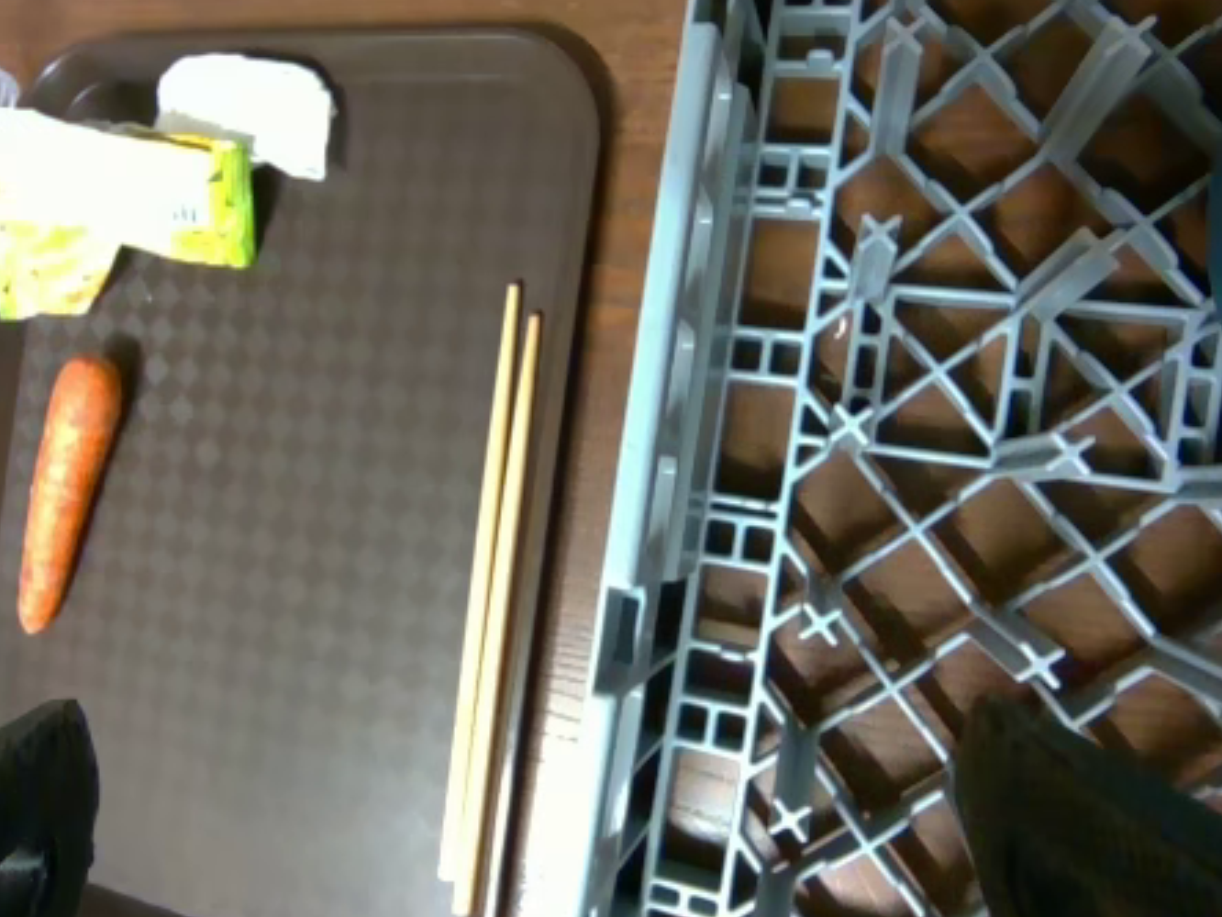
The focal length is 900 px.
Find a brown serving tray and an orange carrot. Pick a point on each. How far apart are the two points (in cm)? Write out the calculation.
Brown serving tray: at (249, 645), depth ≈ 39.4 cm
Orange carrot: at (83, 419), depth ≈ 39.8 cm
Offset in the image plane ≈ 12.5 cm
Depth offset = 39.8 - 39.4 = 0.4 cm
Distance = √(offset in the image plane² + depth offset²) = √(12.5² + 0.4²) = 12.5 cm
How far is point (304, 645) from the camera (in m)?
0.39
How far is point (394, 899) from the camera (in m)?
0.37
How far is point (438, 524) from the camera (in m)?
0.37
